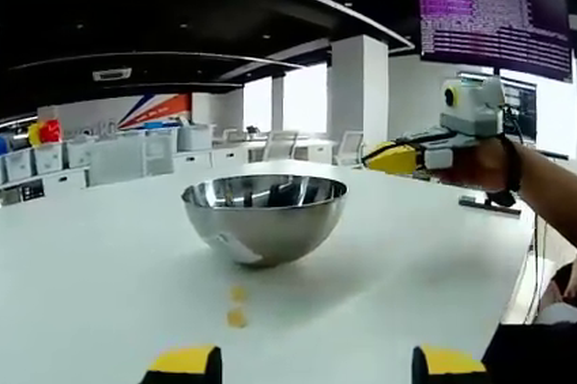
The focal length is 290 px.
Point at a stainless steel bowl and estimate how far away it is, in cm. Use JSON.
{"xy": [264, 217], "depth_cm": 25.9}
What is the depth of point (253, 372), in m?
0.178
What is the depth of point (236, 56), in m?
4.937
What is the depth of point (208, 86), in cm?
611.7
